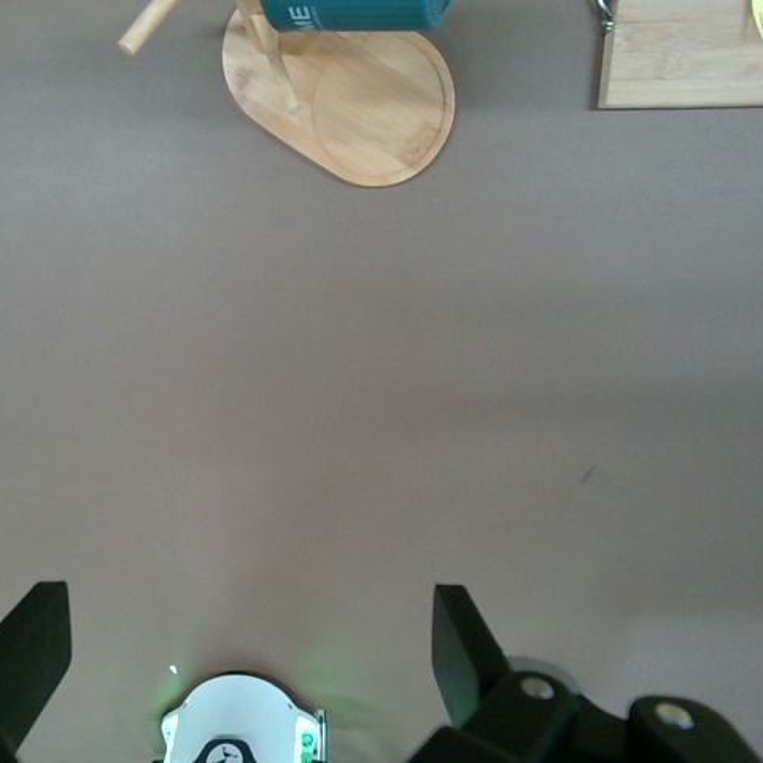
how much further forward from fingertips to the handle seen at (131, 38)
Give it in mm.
175 millimetres.

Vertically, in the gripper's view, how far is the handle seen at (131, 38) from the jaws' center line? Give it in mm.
Up by 230 millimetres.

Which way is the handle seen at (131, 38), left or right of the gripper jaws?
Left.

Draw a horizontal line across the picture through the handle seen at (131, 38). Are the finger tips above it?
No.

